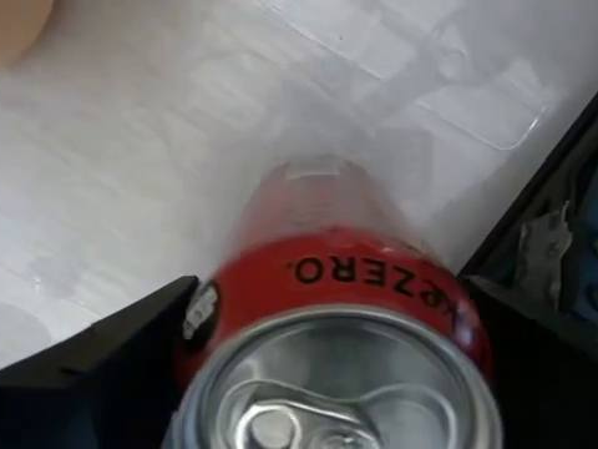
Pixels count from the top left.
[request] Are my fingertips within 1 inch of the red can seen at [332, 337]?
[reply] nope
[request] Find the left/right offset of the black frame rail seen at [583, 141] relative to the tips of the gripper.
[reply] right 4 inches
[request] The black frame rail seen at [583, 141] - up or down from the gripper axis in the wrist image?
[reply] up
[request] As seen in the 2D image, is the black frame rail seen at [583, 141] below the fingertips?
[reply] nope
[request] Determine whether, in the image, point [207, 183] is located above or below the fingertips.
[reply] above
